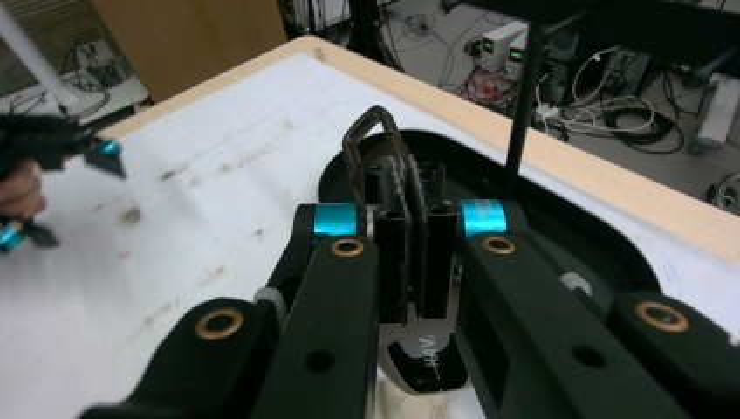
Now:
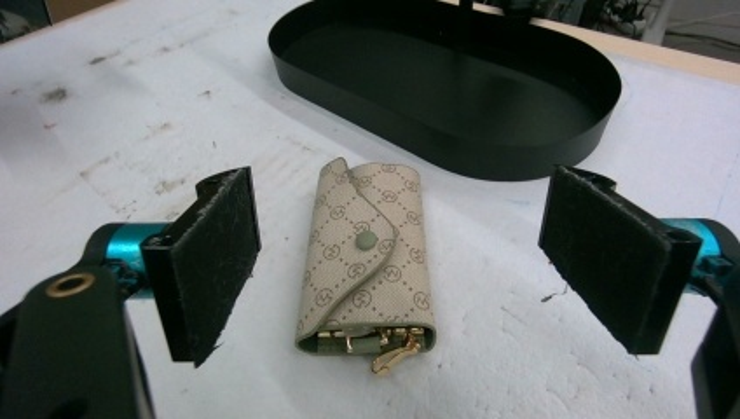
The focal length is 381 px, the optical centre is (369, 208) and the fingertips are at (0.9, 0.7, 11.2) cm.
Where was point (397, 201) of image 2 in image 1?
out of view
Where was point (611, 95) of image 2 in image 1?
[649, 289]
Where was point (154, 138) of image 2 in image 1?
[209, 286]
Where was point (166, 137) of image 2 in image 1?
[220, 285]
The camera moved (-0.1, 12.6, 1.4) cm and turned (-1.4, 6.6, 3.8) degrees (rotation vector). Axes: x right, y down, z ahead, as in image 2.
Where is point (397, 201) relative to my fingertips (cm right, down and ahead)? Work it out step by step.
Match in image 1: out of view, so can't triangulate
Depth: about 20.7 cm
Right of the camera = (x - centre x) * depth / focal length = (397 - 369) * 20.7 / 381 = 1.5 cm
Down from the camera = (y - centre y) * depth / focal length = (201 - 208) * 20.7 / 381 = -0.4 cm
From the fingertips = (right, down, depth) - fingertips = (1.5, -0.4, 20.7) - (0.9, 0.7, 11.2) = (0.6, -1.1, 9.5) cm
Is that point where the fingertips would close? no
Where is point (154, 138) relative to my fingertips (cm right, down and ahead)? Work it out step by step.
Match in image 1: (209, 286)
Lens distortion: small
Without the rotation = (209, 286) rotated by (1.4, -6.6, -3.8) degrees = (161, 293)
Parallax in y = 293 - 138 = 155 px
Pixels from centre = 293 - 208 = 85 px
Depth = (focal length * move down - pixels from centre * move ahead) / parallax = (381 * 12.6 - 85 * 1.4) / 155 = (4800.6 - 119) / 155 = 4681.6 / 155 = 30.2 cm
Right of the camera: about -17.2 cm
Down from the camera: about -5.6 cm
From the fingertips = (right, down, depth) - fingertips = (-17.2, -5.6, 30.2) - (0.9, 0.7, 11.2) = (-18.1, -6.3, 19.0) cm
Is that point where the fingertips would close? no
